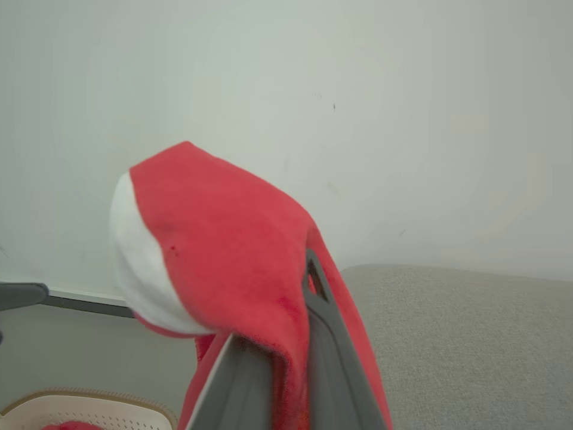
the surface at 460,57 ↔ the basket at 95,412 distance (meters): 0.868
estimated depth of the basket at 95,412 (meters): 0.457
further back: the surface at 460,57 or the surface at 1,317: surface at 1,317
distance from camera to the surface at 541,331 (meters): 0.326
